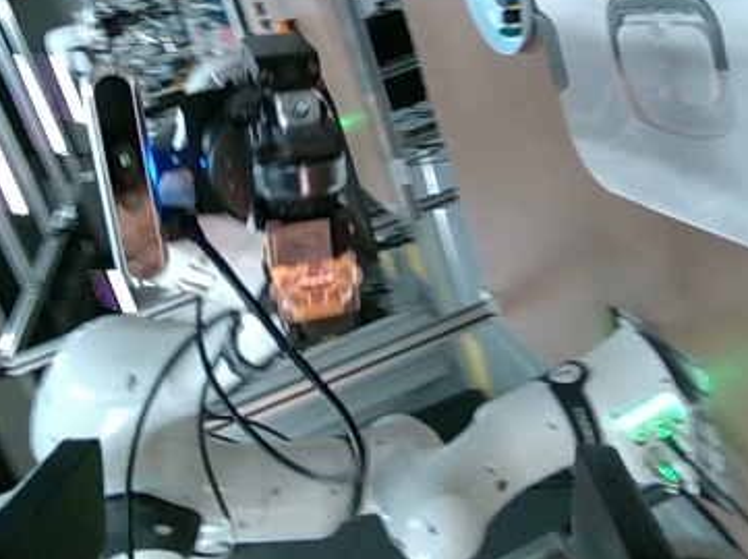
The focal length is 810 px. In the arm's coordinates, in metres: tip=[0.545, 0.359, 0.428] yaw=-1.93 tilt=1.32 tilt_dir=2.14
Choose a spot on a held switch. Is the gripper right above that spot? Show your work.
Held switch: at (305, 261)
Where the gripper would land: right of the image
Offset right in the image ≈ -0.121 m
Offset up in the image ≈ -0.150 m
Image right, in the arm's axes = (cos(yaw), sin(yaw)) = (cos(-1.93), sin(-1.93)) = (-0.352, -0.936)
Image up, in the arm's axes = (-sin(yaw), cos(yaw)) = (0.936, -0.352)
Move = offset right × image right + offset up × image up = -0.121 × (-0.352, -0.936) + (-0.150) × (0.936, -0.352) = (-0.098, 0.166) m
New position = tip + move = (0.545, 0.359) + (-0.098, 0.166) = (0.447, 0.525) m
Distance to move = √((-0.098)² + 0.166²) = 0.193 m
Lined up (within 0.02 m)? 0.193 ≥ 0.02, so no
